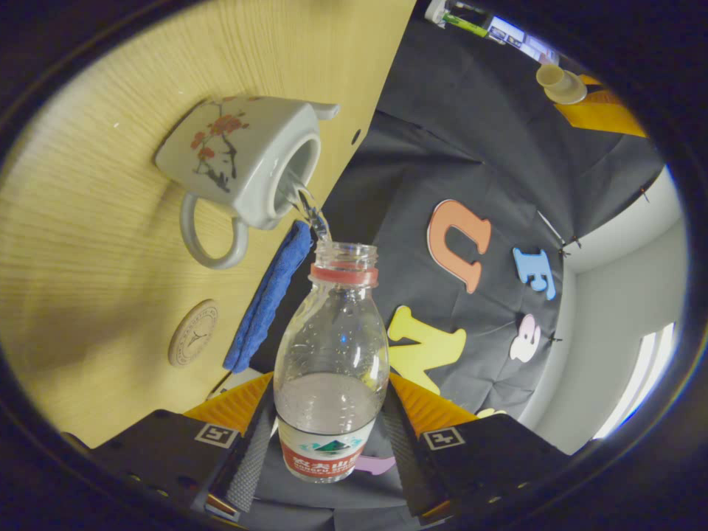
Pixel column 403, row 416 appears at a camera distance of 3.4 inches.
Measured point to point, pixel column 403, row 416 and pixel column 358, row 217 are 26.8 inches apart.
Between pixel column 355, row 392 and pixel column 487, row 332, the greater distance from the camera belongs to pixel column 487, row 332.
